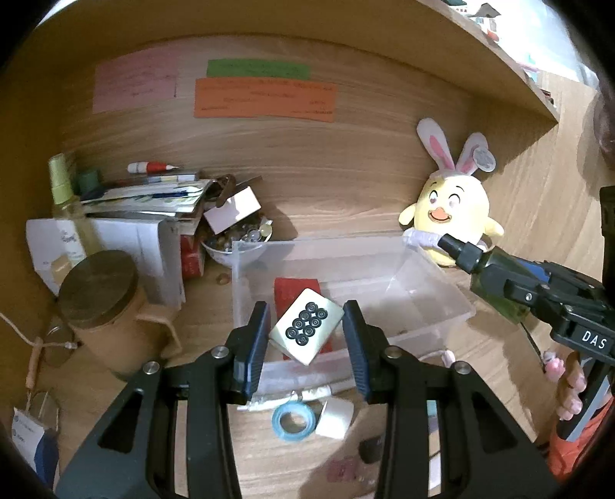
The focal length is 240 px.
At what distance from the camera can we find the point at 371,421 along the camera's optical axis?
0.596 ft

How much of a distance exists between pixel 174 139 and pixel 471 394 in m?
0.395

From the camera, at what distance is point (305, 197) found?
39.9cm

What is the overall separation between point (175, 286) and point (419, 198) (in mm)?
441

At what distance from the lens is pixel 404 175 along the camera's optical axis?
1.395 feet

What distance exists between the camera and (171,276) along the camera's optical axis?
0.785ft

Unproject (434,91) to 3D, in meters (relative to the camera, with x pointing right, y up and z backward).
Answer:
(0.243, 0.298, -0.327)

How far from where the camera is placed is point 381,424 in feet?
0.584

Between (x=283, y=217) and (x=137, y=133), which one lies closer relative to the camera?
(x=137, y=133)

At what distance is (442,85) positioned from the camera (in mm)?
320

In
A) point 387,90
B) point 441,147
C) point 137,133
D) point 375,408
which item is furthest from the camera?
point 441,147

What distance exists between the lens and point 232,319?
272 mm

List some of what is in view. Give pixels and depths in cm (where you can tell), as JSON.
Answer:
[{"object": "bottle", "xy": [507, 309]}, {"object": "cream mahjong tile", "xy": [306, 330], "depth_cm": 11.0}, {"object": "clear plastic bin", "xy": [346, 240]}, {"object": "blue tape roll", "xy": [294, 420], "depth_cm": 17.9}, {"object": "lidded brown jar", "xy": [104, 303]}]

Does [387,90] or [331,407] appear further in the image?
[387,90]

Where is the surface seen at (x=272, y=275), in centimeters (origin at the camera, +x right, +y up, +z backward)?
(-4.6, -3.7, -31.1)

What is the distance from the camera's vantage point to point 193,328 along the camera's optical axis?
0.250 meters

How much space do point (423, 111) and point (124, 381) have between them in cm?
60.1

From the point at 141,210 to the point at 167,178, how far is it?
3.28 inches
